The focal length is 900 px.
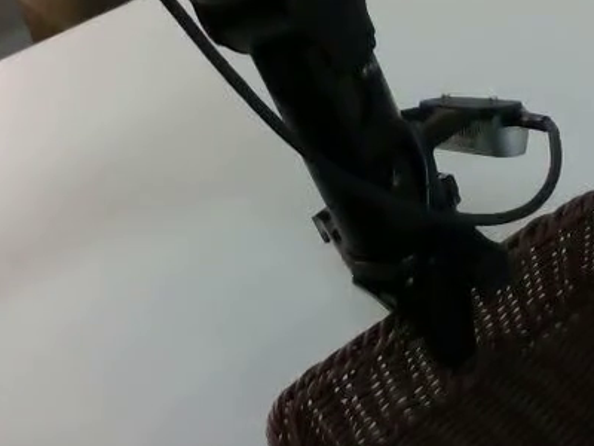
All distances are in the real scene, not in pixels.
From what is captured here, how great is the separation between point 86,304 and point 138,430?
12.0cm

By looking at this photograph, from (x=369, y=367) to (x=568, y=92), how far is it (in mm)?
377

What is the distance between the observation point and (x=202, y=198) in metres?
0.714

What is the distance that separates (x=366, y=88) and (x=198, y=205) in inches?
11.43

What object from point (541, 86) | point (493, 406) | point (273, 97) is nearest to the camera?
point (273, 97)

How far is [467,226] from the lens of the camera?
483 millimetres

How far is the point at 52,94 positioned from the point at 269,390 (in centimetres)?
39.6

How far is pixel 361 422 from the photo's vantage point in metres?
0.507

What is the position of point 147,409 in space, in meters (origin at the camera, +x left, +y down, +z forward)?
(0.094, 0.117, 0.572)

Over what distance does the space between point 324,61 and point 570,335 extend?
25.5 centimetres

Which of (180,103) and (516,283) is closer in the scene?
(516,283)

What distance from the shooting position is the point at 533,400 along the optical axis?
0.530 meters

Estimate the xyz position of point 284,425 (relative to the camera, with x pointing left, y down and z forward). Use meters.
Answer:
(0.007, 0.106, 0.468)

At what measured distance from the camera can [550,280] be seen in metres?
0.561

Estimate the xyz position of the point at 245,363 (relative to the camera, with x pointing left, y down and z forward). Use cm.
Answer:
(3.4, 9.2, 59.0)

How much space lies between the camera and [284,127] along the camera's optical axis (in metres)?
0.457

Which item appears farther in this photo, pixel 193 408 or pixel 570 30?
pixel 570 30

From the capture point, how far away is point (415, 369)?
51.9cm

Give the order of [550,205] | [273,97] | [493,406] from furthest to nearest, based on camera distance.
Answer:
[550,205], [493,406], [273,97]

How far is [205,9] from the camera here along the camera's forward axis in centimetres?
42.7

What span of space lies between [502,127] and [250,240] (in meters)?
0.230

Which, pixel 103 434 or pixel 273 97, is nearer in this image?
pixel 273 97

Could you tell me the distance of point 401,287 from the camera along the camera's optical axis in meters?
0.494
